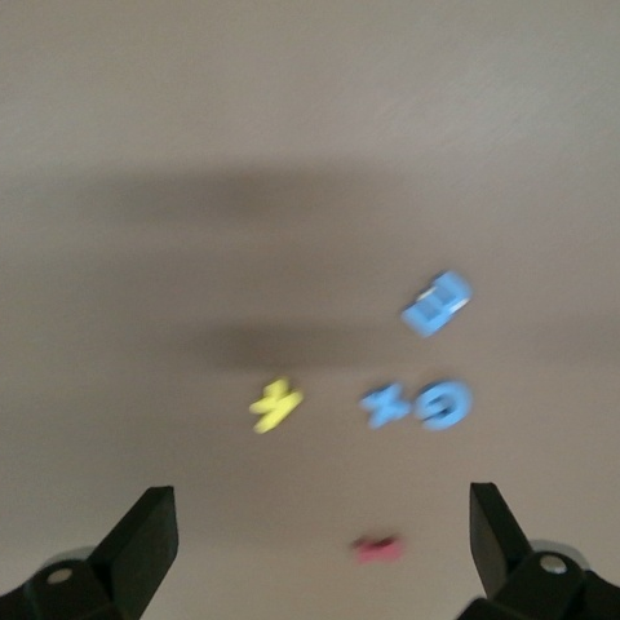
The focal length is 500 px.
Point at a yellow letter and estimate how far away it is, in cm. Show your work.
Location: (278, 404)
Edges: (262, 395), (285, 418)
Size in pixels = sqrt((285 - 262)^2 + (418 - 395)^2) = 33 px
Real size ≈ 2.2 cm
Depth = focal length * real size / size in pixels = 500 * 2.2 / 33 = 33.3 cm
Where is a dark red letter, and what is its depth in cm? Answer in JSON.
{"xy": [377, 549], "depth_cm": 37.3}
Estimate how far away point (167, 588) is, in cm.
39.3
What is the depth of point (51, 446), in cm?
35.6
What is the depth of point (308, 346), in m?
0.33
